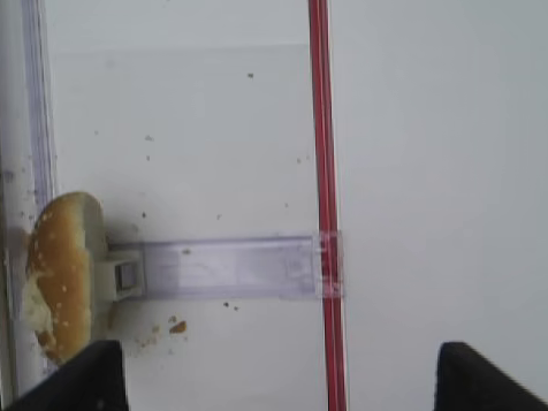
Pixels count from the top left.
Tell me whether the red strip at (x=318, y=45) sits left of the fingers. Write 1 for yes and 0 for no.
0
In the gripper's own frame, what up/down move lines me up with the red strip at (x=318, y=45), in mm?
54 millimetres up
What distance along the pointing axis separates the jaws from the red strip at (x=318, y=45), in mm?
232 millimetres
